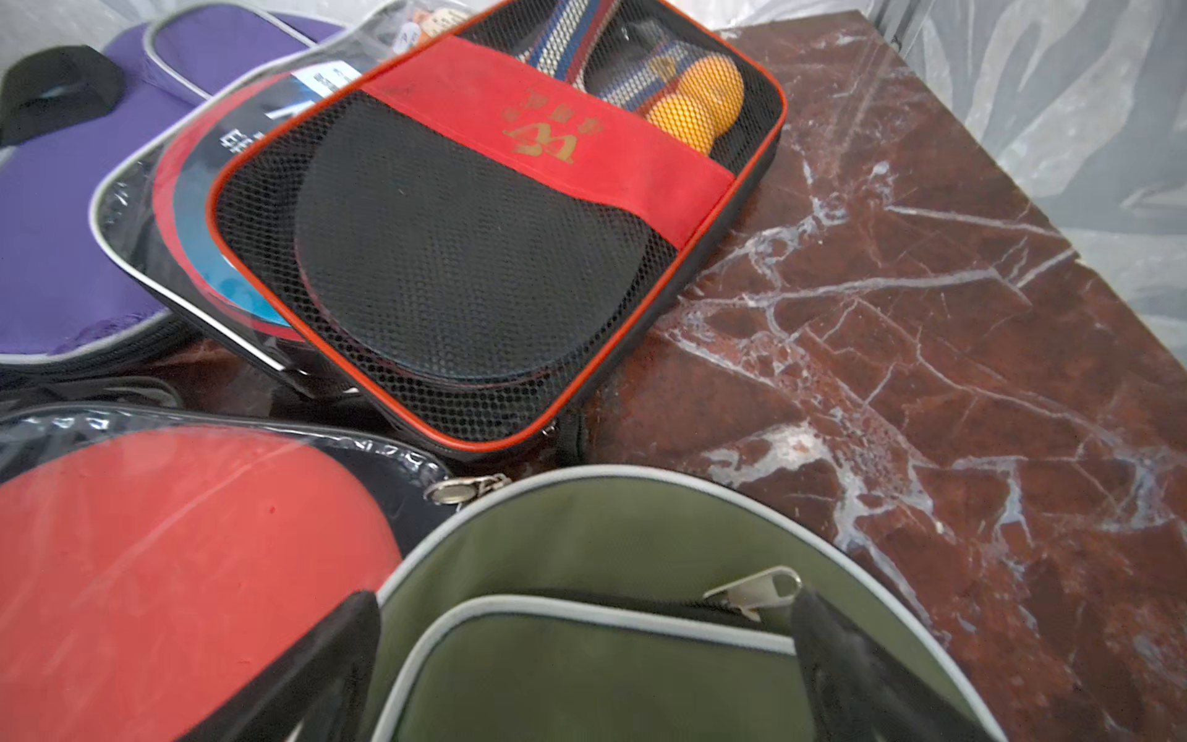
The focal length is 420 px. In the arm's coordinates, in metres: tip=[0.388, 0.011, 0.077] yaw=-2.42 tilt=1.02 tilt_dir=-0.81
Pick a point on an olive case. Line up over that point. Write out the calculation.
Olive case: at (579, 681)
Going straight down, the gripper lands at: (590, 618)
Error right in the image ≈ -0.003 m
Error up in the image ≈ -0.014 m
Image right, in the arm's axes = (cos(yaw), sin(yaw)) = (cos(-2.42), sin(-2.42)) = (-0.751, -0.661)
Image up, in the arm's axes = (-sin(yaw), cos(yaw)) = (0.661, -0.751)
Move = error right × image right + error up × image up = -0.003 × (-0.751, -0.661) + (-0.014) × (0.661, -0.751) = (-0.007, 0.012) m
New position = tip + move = (0.388, 0.011) + (-0.007, 0.012) = (0.381, 0.023) m
Length of the move = √((-0.007)² + 0.012²) = 0.014 m
Lined up before moving (within 0.02 m)? 0.014 < 0.02, so yes
